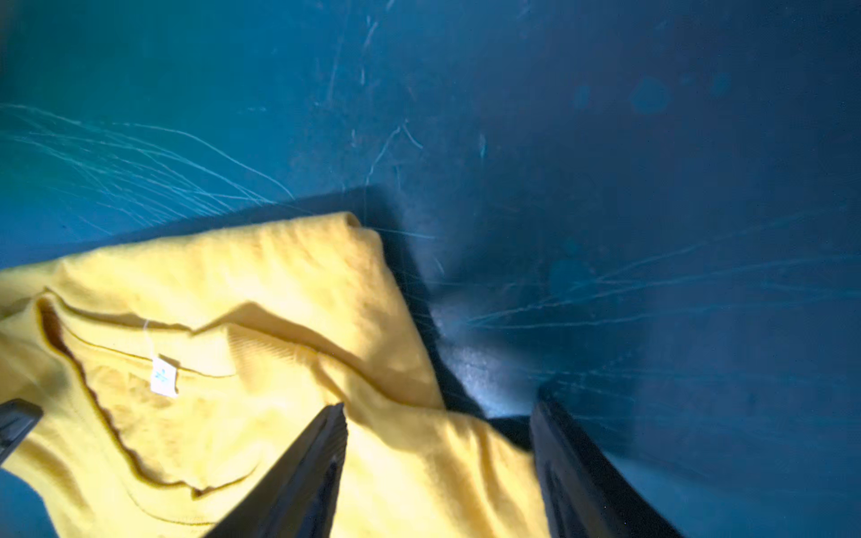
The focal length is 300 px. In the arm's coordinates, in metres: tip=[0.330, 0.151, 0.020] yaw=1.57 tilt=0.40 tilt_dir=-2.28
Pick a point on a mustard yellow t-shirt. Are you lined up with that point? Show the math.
Mustard yellow t-shirt: at (273, 309)
Spot straight below the gripper: (429, 433)
Offset right in the image ≈ -0.058 m
Offset up in the image ≈ 0.032 m
Image right, in the arm's axes = (cos(yaw), sin(yaw)) = (cos(1.57), sin(1.57)) = (0.001, 1.000)
Image up, in the arm's axes = (-sin(yaw), cos(yaw)) = (-1.000, 0.001)
Move = offset right * image right + offset up * image up = -0.058 * (0.001, 1.000) + 0.032 * (-1.000, 0.001) = (-0.032, -0.058) m
New position = tip + move = (0.330, 0.151) + (-0.032, -0.058) = (0.298, 0.093) m
Length of the move = sqrt((-0.032)^2 + (-0.058)^2) = 0.066 m
Lined up (within 0.02 m)? 0.066 >= 0.02, so no
